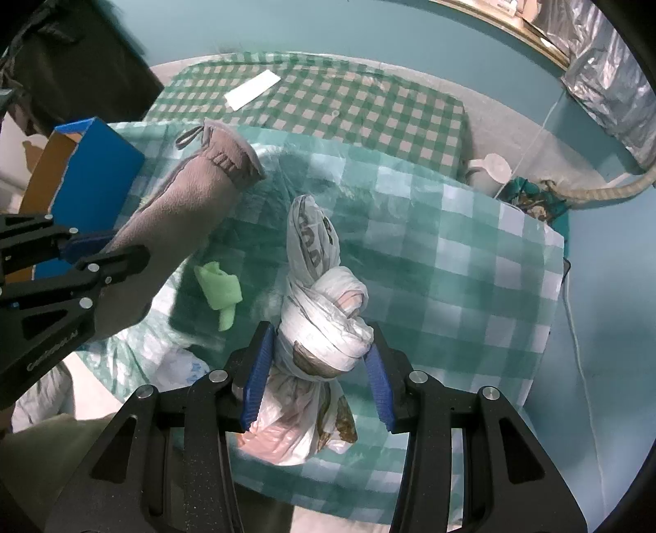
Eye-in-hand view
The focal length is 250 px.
**Give me the difference in range between the surface at [189, 370] and the knotted plastic bag near [324, 320], the first being farther. Use cm.**
8.7 cm.

**Depth estimate for the surface at [396, 378], please. Use cm.**
Looks like 7.5 cm.

**Depth ordering question: the surface at [143, 393] in front of the surface at [371, 110] relative to the camera?**
yes

**Tell me which of the surface at [162, 161] and the surface at [381, 362] sits nearer to the lens.**
The surface at [381, 362] is in front.

**Measure how far the knotted plastic bag near [324, 320] and the surface at [381, 362] are from each other. Use cm.**
My estimate is 3.2 cm.

**Kindly provide the distance between the surface at [189, 370] and the surface at [162, 161]. Use cm.**
About 26.5 cm apart.

